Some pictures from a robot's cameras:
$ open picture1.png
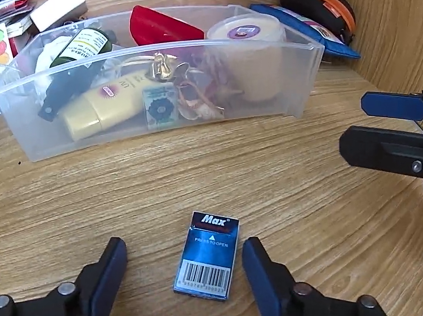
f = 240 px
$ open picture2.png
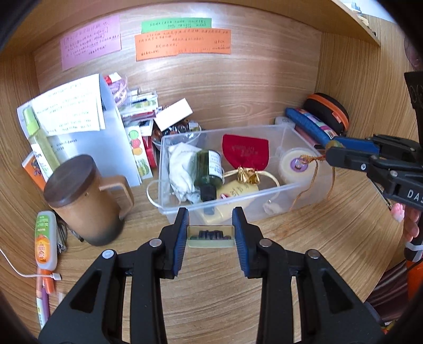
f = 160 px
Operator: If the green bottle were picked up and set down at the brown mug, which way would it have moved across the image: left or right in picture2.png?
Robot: left
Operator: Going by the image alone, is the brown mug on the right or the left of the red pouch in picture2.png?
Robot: left
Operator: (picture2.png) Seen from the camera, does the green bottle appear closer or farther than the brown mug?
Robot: farther
